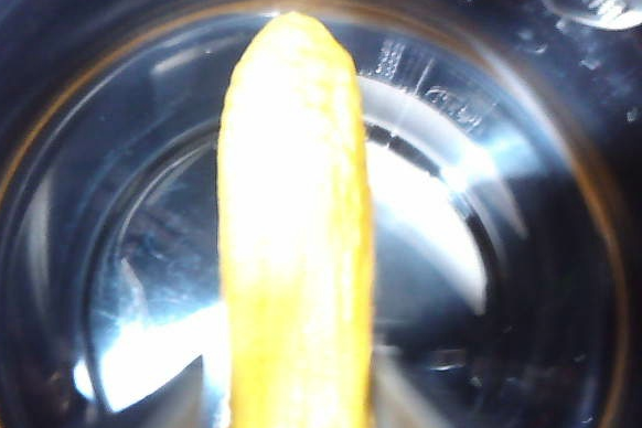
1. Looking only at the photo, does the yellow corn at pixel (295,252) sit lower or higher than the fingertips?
Higher
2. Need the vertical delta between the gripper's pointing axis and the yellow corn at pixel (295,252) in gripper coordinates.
Up by 3.6 centimeters
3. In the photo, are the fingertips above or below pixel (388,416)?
Above
